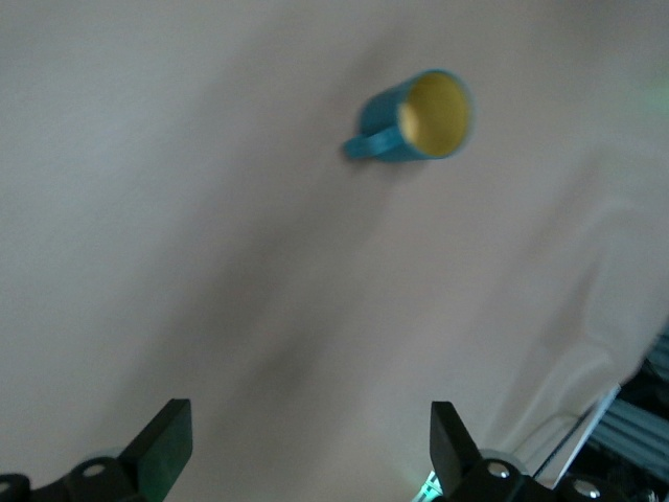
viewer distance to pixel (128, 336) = 38 cm
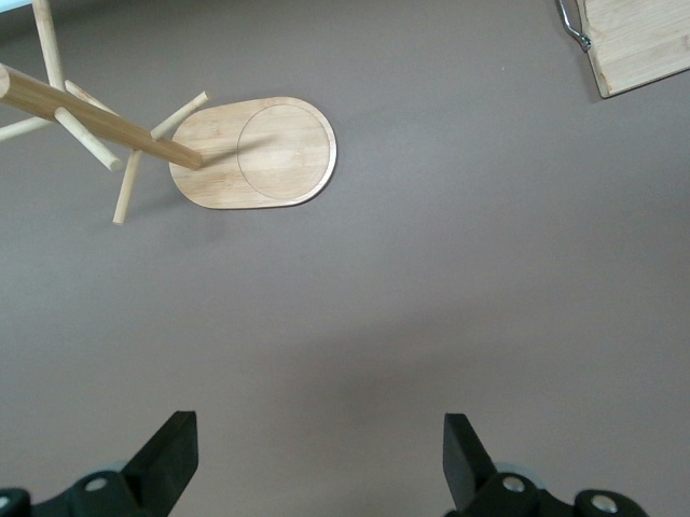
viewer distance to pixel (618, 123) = 50 cm
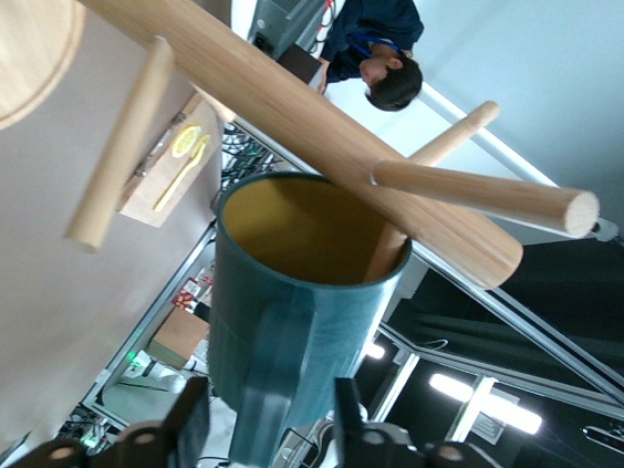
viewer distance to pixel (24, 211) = 42 cm
